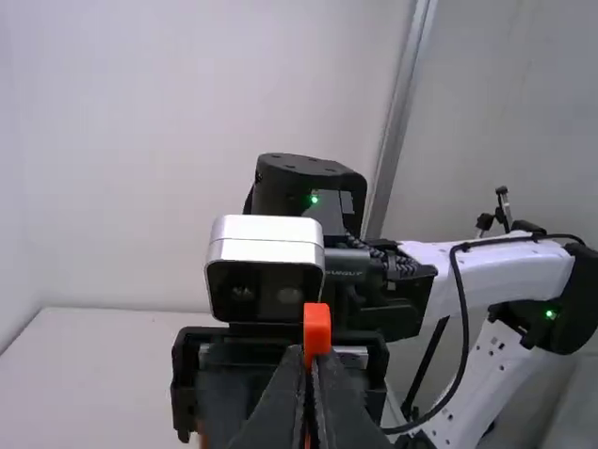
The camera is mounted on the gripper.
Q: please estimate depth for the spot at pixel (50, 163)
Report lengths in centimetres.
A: Close to 79.5 cm.
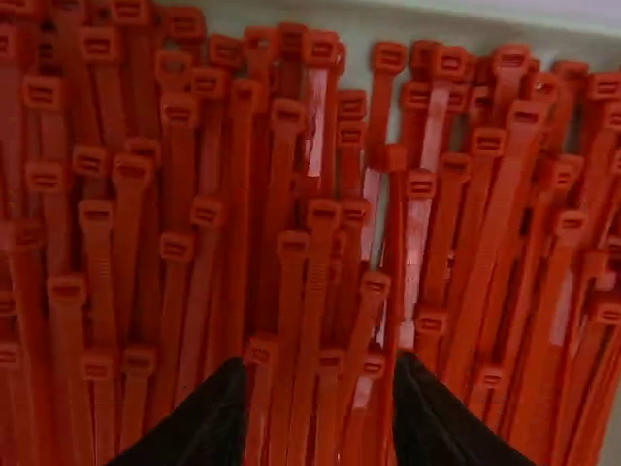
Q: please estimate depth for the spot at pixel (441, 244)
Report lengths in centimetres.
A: Close to 11.8 cm.
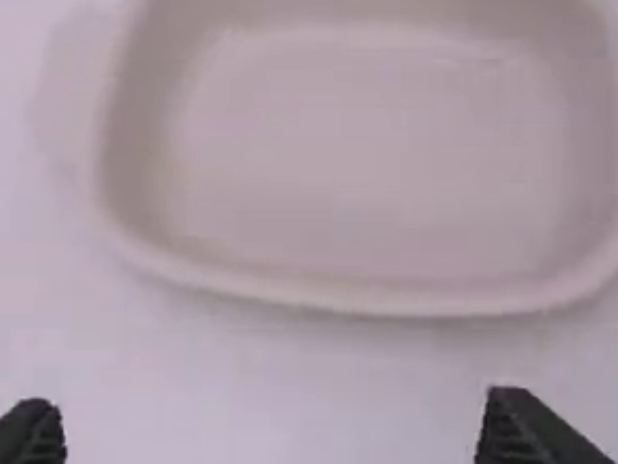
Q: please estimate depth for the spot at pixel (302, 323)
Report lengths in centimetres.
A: Close to 30.7 cm.
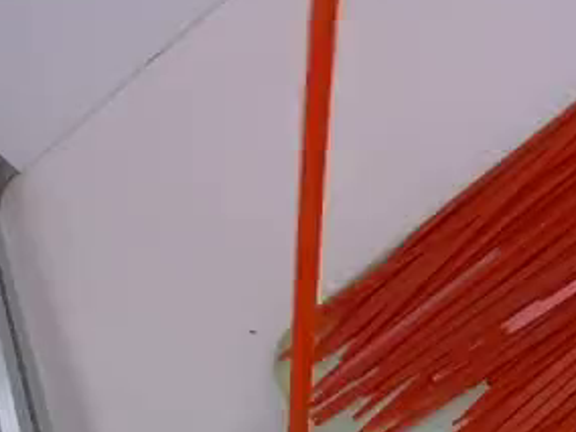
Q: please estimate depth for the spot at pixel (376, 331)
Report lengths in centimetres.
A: Close to 49.2 cm.
